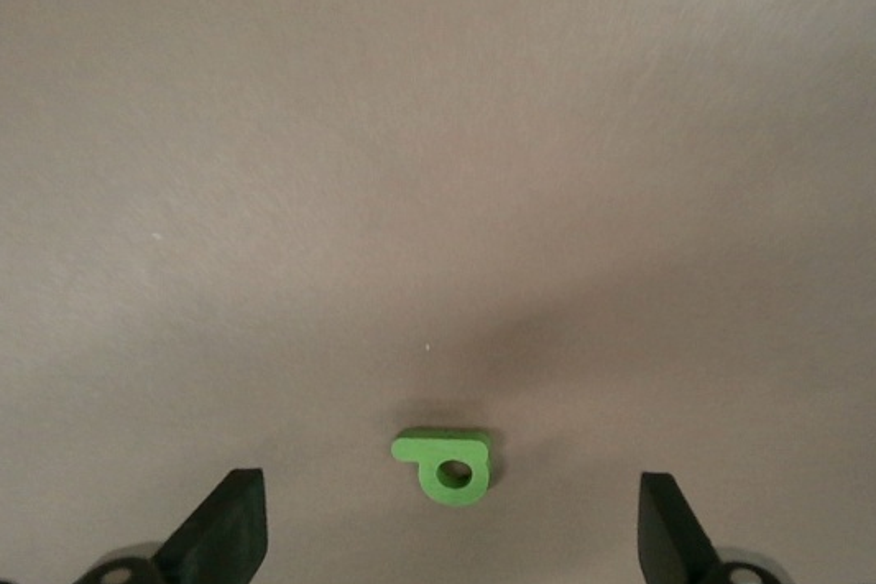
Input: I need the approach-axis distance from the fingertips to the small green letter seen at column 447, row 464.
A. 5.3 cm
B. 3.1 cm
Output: A.
